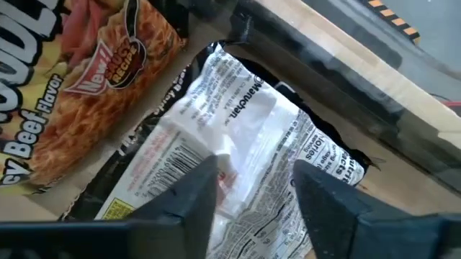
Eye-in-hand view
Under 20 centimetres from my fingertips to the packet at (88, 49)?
yes
